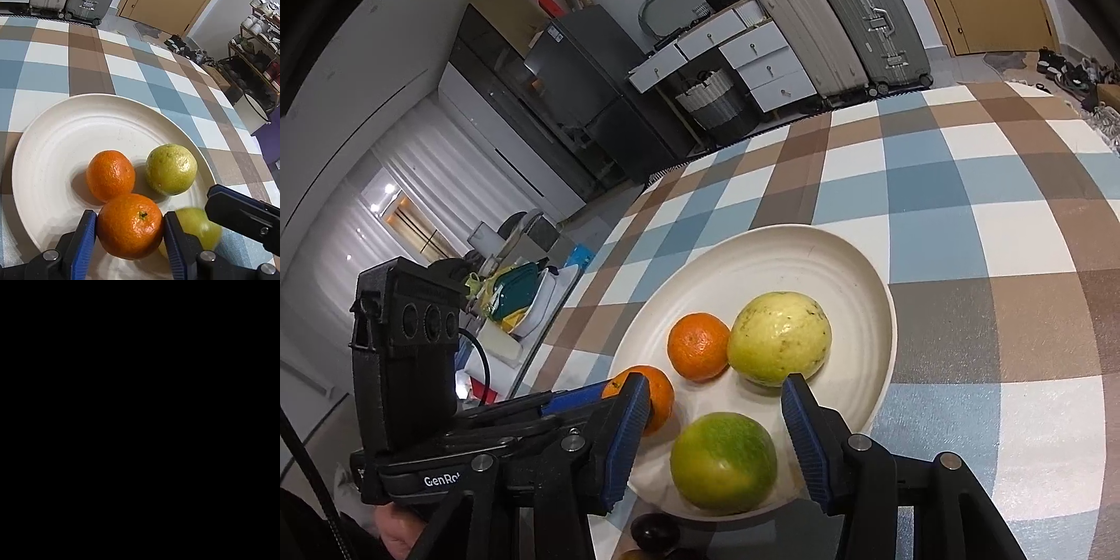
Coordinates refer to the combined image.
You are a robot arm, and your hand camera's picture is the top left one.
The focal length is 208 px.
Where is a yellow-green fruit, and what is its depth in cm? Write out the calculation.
Position in the image: (170, 168)
Opposite edges: (163, 195), (178, 144)
Apparent size = sqrt((178 - 163)**2 + (195 - 144)**2) = 53 px
Actual size ~ 5.5 cm
Depth = focal length * actual size / apparent size = 208 * 5.5 / 53 = 21.6 cm
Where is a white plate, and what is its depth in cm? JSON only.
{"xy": [42, 153], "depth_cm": 19.7}
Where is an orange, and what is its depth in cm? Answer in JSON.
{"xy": [132, 226], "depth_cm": 11.5}
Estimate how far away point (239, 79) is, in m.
1.594
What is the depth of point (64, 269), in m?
0.073
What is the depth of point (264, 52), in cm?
144.1
